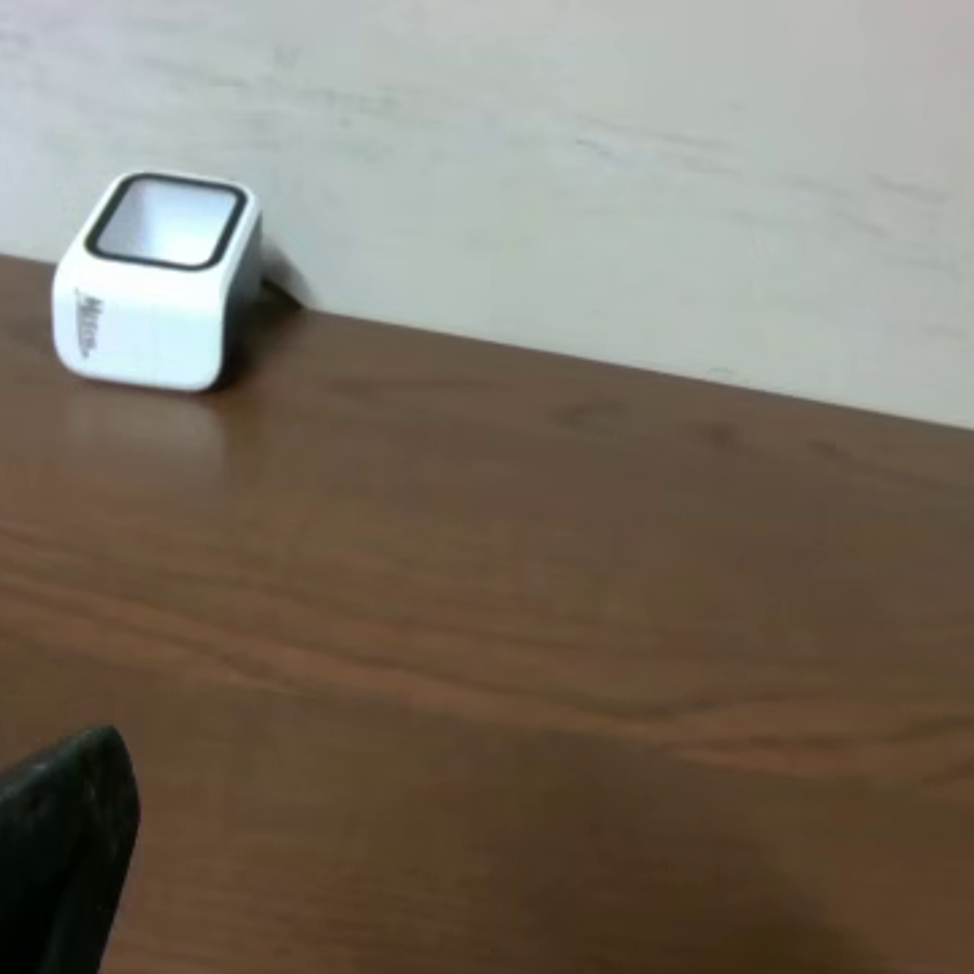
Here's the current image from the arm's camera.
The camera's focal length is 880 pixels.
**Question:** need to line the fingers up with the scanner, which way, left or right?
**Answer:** left

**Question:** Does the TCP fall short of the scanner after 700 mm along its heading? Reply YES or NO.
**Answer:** NO.

